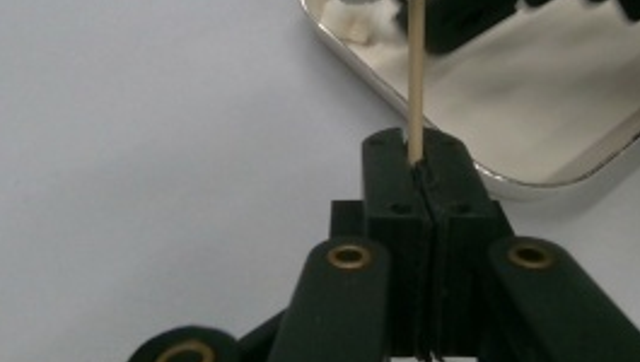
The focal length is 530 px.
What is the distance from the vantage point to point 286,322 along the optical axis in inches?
2.44

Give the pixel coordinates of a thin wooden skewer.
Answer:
[416,59]

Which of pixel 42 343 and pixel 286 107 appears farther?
pixel 286 107

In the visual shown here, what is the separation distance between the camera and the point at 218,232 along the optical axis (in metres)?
0.181

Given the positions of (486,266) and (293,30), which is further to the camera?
(293,30)

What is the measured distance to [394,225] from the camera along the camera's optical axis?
8.0cm

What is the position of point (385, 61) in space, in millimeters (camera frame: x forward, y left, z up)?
(224, -29, 52)

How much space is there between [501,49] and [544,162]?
63 mm

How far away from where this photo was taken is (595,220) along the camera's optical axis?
0.583 feet

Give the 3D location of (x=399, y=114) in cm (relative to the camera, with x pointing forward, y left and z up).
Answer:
(20.9, -3.2, 2.7)

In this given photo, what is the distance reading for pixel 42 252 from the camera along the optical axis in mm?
180

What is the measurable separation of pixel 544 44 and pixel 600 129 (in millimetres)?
51

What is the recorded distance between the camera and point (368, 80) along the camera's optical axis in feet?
0.681

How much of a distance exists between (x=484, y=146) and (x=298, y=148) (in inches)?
2.80

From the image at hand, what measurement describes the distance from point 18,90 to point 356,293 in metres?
0.210

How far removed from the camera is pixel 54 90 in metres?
0.223

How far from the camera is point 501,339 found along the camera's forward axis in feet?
0.229
